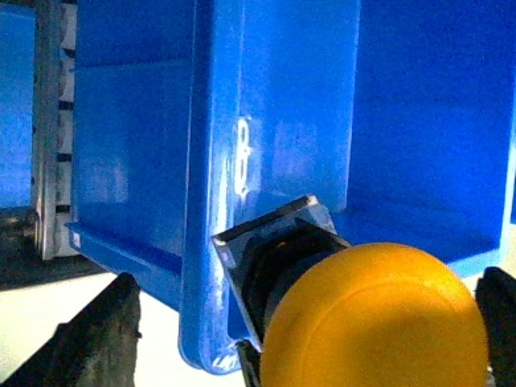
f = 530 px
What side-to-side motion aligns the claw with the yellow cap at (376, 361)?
1.1 cm to the right
